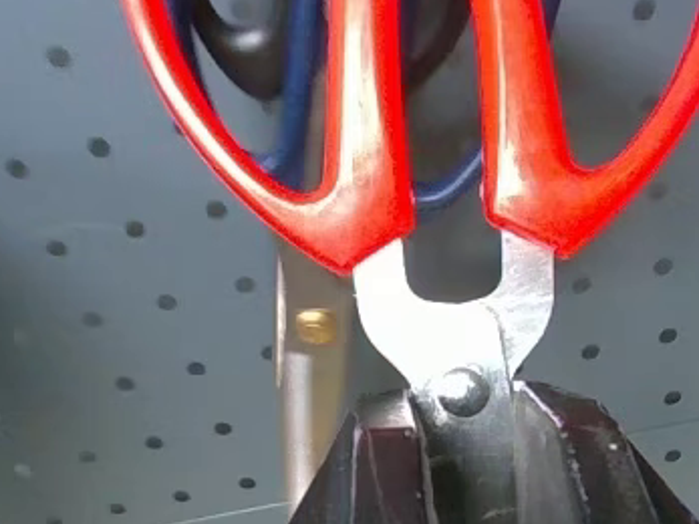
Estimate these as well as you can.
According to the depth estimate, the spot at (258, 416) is 25.6 centimetres from the camera.
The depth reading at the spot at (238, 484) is 27.0 centimetres.
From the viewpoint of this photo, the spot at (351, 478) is 7.6 centimetres away.
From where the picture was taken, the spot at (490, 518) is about 9.5 centimetres away.
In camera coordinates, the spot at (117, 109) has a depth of 21.4 centimetres.
